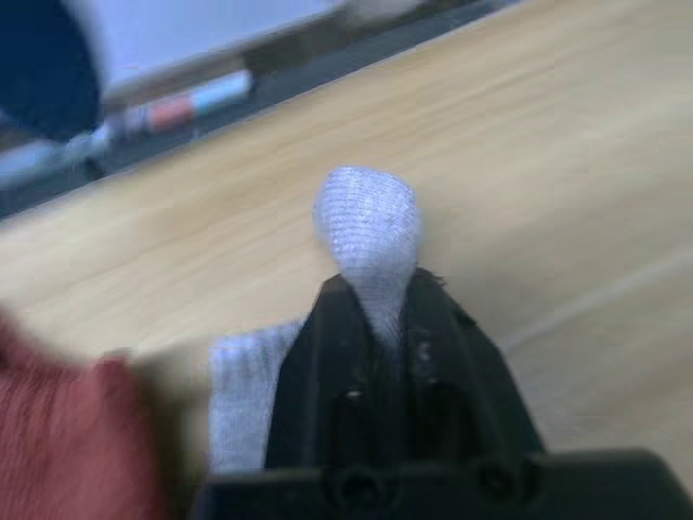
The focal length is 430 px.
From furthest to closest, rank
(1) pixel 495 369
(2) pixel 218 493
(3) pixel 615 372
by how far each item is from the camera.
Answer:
(3) pixel 615 372 → (1) pixel 495 369 → (2) pixel 218 493

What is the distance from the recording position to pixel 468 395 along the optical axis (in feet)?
0.208

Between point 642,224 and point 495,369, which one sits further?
point 642,224

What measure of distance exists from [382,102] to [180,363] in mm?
98

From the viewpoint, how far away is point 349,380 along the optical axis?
2.62 inches

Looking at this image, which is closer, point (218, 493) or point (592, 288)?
point (218, 493)

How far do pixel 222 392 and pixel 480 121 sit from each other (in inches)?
4.16

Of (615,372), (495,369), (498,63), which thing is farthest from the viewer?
(498,63)

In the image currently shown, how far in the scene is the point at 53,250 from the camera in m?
0.125

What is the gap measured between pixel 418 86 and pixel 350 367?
0.341 ft

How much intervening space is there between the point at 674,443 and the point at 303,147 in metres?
0.120

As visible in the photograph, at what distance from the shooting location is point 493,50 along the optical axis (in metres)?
0.142

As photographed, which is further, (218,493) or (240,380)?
(240,380)

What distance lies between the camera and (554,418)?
0.315 ft

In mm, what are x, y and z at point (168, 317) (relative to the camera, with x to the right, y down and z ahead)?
(-48, 16, 111)

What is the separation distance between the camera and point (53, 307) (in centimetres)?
11.8

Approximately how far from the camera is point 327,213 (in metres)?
0.099

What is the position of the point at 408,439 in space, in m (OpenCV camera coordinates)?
(0.010, 0.031, 0.073)

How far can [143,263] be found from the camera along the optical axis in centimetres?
12.0

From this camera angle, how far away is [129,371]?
10.5 centimetres

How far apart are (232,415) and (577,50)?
150 mm

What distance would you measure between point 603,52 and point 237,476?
0.518ft

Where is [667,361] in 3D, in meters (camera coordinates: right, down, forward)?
(0.073, 0.024, 0.098)
